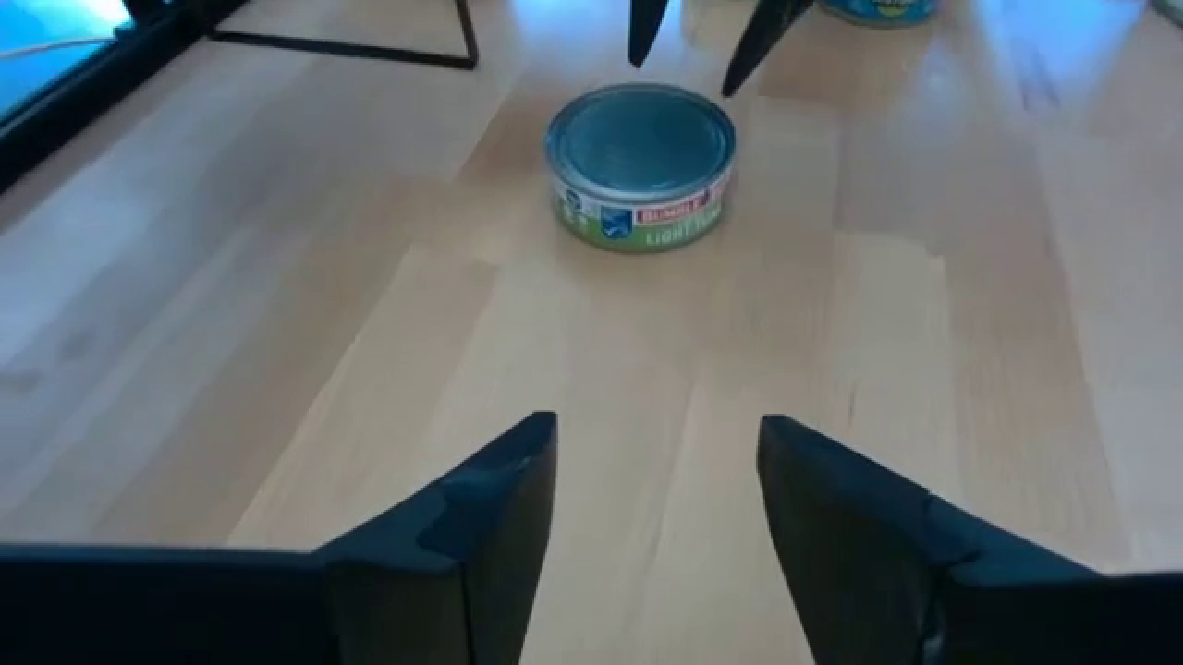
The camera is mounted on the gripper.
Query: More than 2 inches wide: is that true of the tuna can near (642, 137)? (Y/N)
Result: Y.
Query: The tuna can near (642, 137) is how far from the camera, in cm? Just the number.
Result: 26.4
